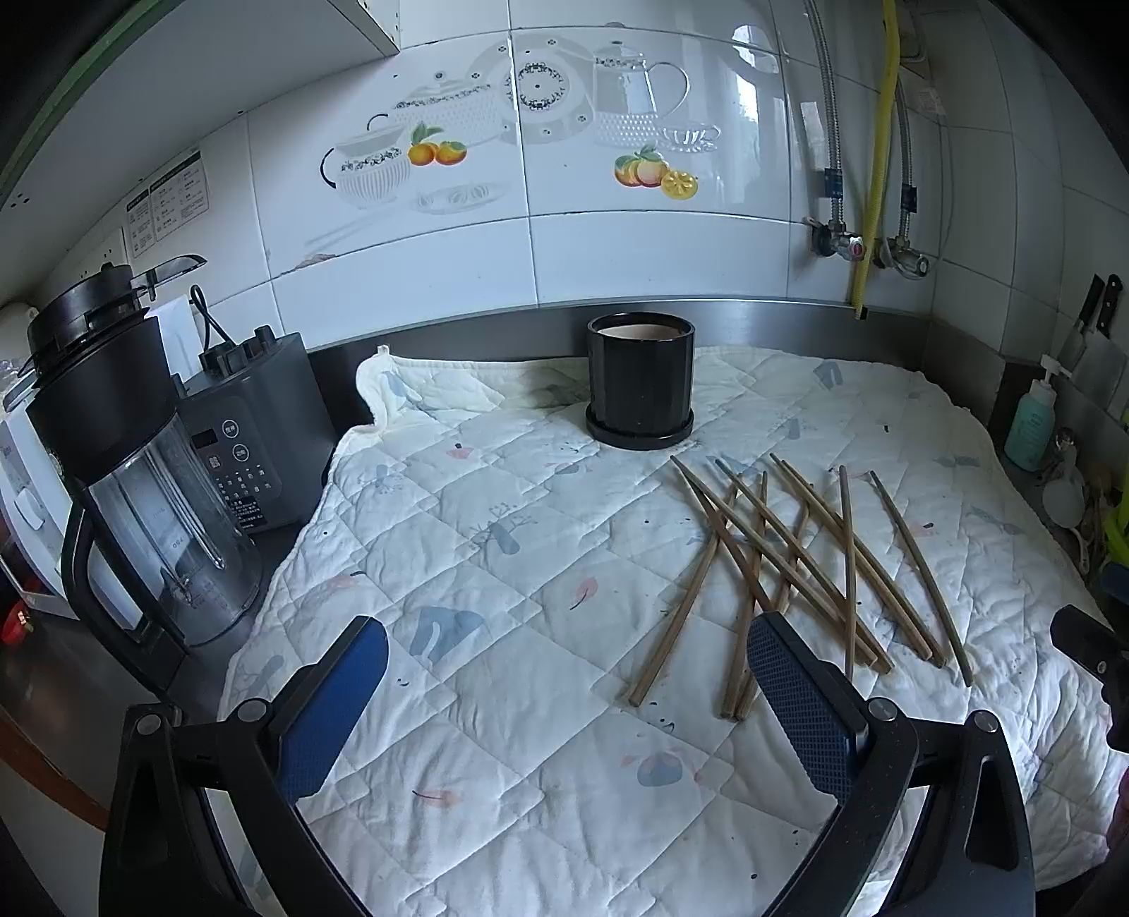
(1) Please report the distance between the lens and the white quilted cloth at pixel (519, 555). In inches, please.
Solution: ~12.4 inches
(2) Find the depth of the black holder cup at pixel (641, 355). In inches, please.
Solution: ~14.4 inches
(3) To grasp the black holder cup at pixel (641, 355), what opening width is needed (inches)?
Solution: ~3.9 inches
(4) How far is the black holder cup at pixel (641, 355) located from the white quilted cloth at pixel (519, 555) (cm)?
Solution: ~20.1 centimeters
